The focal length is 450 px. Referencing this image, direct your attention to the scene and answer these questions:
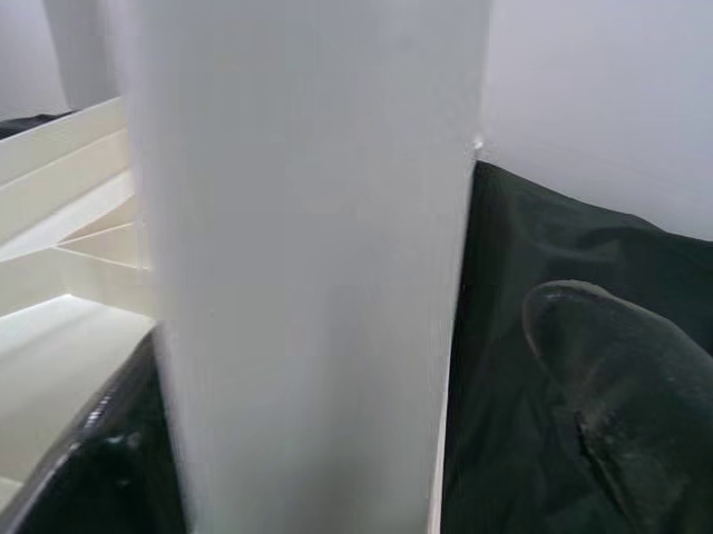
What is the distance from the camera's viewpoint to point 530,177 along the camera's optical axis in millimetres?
531

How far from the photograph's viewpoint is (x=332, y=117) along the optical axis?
4.8cm

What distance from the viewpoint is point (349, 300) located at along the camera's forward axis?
6.5 cm

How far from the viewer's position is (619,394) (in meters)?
0.068

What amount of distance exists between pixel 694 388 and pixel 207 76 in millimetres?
75

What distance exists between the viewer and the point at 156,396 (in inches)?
2.47

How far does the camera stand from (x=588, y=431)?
0.070 m

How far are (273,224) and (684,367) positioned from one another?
6.2 centimetres

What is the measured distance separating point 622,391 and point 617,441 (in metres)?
0.010

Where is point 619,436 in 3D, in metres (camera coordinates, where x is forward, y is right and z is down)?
(0.071, 0.041, 0.027)

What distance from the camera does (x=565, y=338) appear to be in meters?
0.077

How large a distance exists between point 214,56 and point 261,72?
1.2 cm

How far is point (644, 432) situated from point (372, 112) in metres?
0.063

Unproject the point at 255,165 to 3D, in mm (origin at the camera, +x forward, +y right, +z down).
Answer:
(57, -13, -12)

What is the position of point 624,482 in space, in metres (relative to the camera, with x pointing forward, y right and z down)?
(0.072, 0.043, 0.035)

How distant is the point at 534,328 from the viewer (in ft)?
0.277

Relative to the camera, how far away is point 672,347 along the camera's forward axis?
6.8cm
